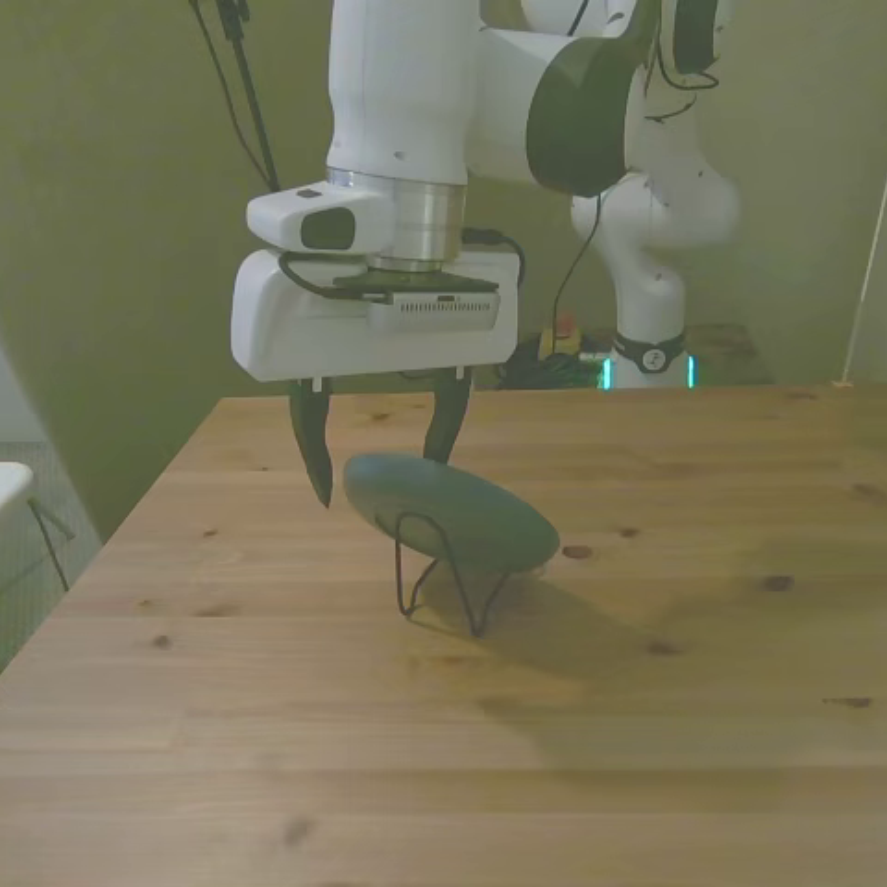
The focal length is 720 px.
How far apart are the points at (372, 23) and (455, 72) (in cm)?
5.0
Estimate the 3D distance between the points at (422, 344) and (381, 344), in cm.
3.0
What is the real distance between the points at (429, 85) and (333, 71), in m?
0.058
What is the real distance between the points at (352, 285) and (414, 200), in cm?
6.7
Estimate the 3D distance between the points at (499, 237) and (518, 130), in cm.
7.6
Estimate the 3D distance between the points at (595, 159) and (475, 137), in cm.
8.3
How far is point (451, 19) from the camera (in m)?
0.400
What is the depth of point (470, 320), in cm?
51.3
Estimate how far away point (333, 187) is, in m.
0.431
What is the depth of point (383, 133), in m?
0.413
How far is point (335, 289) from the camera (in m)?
0.446
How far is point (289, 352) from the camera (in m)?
0.441
